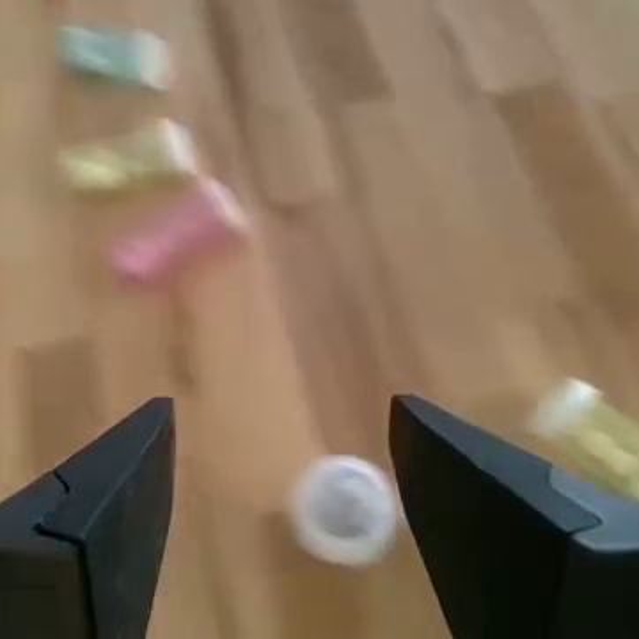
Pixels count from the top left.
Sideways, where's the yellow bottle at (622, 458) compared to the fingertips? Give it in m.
Approximately 0.139 metres right.

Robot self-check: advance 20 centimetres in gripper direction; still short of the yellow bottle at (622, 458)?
no

